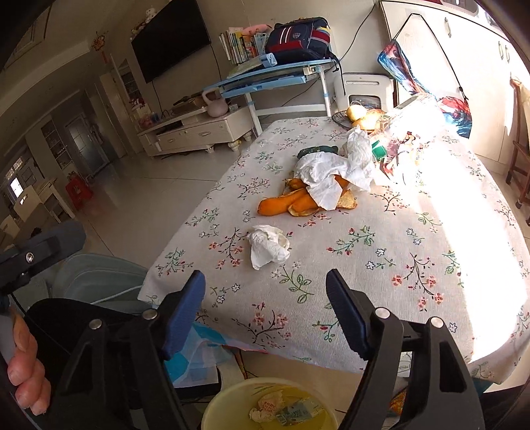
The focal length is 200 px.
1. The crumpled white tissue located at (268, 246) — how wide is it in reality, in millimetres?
Somewhere near 38 millimetres.
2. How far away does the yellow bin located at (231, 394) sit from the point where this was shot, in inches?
9.7 inches from the camera.
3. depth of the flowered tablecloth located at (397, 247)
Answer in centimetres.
I'd estimate 16.7 centimetres.
